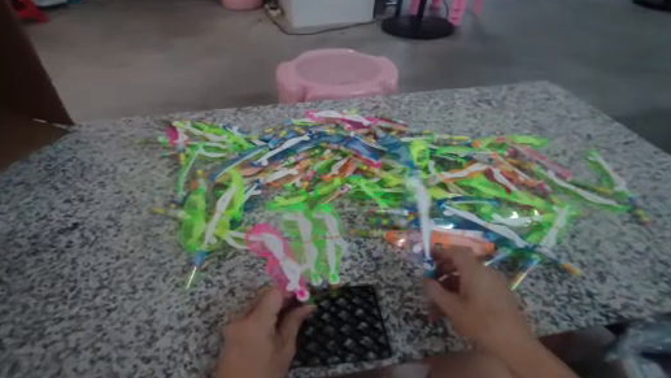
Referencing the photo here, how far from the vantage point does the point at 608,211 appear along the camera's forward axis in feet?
2.012

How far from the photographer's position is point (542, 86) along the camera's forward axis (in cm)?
89.9

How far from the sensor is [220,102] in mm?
1647

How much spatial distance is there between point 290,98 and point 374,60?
27.4cm

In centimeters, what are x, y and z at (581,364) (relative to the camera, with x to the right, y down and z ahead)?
(37.0, 34.3, 69.3)

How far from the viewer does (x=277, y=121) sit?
2.464 feet

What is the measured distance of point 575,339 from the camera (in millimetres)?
763

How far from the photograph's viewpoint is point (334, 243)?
0.423 meters

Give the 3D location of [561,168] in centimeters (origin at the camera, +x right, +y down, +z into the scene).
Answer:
(36.0, -4.8, 67.1)

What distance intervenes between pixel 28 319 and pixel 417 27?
97.54 inches

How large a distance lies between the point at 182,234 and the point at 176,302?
110 mm

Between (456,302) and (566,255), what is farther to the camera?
(566,255)

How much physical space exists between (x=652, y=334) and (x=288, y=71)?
987 mm

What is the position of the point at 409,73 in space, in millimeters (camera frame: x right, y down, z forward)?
(369, -777, 1987)

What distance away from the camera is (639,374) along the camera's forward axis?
0.567 m

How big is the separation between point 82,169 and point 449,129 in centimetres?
64.2

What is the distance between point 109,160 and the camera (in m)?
0.674

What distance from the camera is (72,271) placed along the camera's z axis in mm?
514

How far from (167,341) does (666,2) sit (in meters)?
4.093
